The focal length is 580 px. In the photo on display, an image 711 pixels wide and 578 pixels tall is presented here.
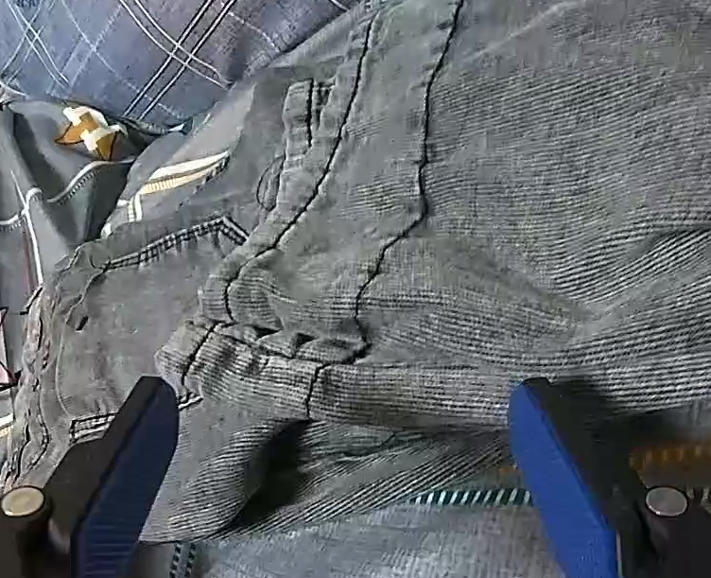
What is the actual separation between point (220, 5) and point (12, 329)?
32.6 centimetres

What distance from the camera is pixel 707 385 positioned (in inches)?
4.09

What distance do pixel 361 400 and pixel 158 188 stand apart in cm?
33.5

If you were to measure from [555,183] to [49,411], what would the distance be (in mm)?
272

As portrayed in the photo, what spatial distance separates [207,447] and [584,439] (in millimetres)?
120

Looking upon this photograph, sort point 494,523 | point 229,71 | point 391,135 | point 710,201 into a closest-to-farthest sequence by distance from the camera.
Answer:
point 710,201
point 494,523
point 391,135
point 229,71

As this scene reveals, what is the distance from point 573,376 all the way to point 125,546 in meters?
0.096

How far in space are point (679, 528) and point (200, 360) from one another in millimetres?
144

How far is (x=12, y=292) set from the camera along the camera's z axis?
0.455m

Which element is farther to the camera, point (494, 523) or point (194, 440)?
point (194, 440)

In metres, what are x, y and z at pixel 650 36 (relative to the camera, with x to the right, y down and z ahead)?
(0.081, -0.066, 0.132)

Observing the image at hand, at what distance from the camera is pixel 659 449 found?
119mm

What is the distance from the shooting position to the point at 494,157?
0.158m

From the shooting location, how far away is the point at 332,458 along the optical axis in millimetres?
178

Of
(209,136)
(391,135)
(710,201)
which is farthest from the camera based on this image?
(209,136)

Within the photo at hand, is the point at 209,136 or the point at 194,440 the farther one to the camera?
the point at 209,136

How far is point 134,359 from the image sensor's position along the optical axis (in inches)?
9.84

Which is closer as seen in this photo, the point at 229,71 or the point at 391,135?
the point at 391,135

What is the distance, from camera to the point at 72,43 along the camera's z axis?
49.1 cm

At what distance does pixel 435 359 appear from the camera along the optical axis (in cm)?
14.3

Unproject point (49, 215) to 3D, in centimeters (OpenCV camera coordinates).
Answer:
(-27.9, -6.2, 47.6)

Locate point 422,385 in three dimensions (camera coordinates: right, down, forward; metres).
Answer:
(0.016, 0.024, 0.141)

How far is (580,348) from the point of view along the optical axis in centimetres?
12.2
